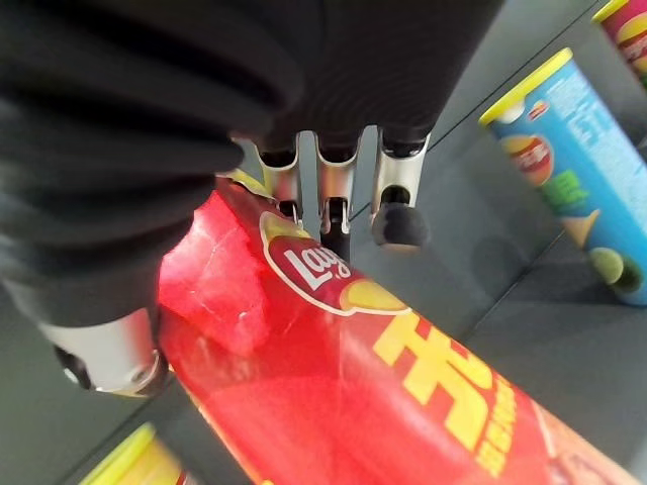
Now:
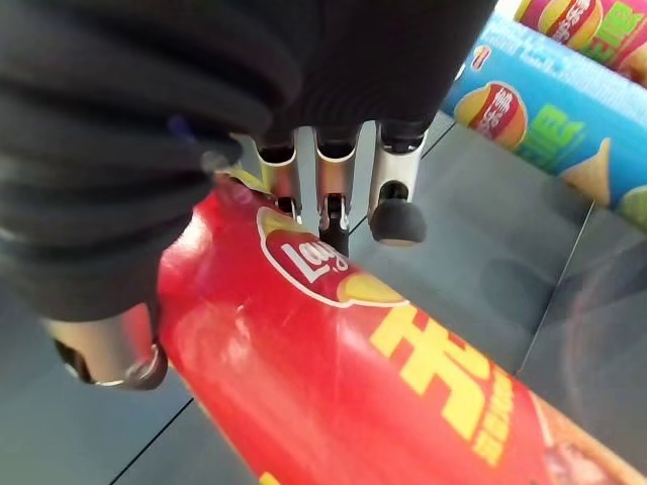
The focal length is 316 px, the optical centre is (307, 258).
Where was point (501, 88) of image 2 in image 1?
[542, 143]
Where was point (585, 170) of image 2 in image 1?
[575, 223]
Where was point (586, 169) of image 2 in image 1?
[576, 223]
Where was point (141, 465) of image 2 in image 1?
hidden
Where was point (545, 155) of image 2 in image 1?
[553, 201]
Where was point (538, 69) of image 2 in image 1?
[576, 138]
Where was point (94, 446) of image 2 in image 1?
hidden
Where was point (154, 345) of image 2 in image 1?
on the gripper
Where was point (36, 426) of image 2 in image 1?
hidden
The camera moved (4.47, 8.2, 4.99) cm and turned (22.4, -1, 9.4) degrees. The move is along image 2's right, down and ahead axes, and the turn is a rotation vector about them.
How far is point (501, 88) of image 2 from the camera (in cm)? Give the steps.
Match in image 1: (542, 143)
Lens distortion: small
Corrected for the turn = (542, 143) rotated by (-22.4, 1, -9.4) degrees = (520, 236)
Shift in y = 236 - 88 = 148 px
Pixels from centre = 236 - 258 = -22 px
Depth = (focal length × move down - pixels from centre × move ahead) / shift = (316 × 8.2 - (-22) × 4.99) / 148 = (2591.2 - (-109.78)) / 148 = 2700.98 / 148 = 18.2 cm
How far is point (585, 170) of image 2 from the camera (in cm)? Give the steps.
Match in image 1: (575, 223)
Lens distortion: small
Corrected for the turn = (575, 223) rotated by (-22.4, 1, -9.4) degrees = (587, 303)
Shift in y = 303 - 170 = 133 px
Pixels from centre = 303 - 258 = 45 px
Depth = (focal length × move down - pixels from centre × move ahead) / shift = (316 × 8.2 - 45 × 4.99) / 133 = (2591.2 - 224.55) / 133 = 2366.65 / 133 = 17.8 cm
